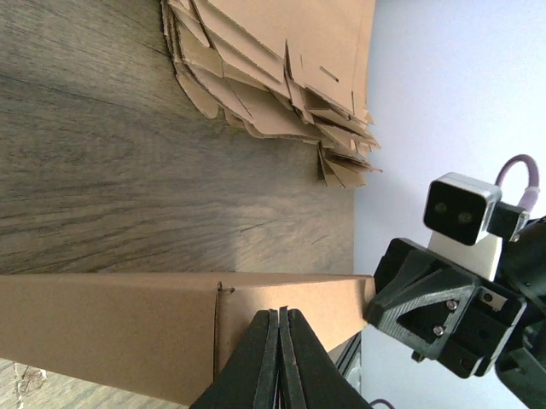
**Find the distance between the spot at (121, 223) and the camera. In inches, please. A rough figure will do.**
8in.

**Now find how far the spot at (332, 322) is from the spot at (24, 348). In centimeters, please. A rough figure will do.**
14cm.

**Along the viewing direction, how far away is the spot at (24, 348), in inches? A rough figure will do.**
5in.

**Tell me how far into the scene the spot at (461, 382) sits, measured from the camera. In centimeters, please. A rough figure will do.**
70cm.

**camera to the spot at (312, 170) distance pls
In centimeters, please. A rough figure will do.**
49cm.

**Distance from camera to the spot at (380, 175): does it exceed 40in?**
No.

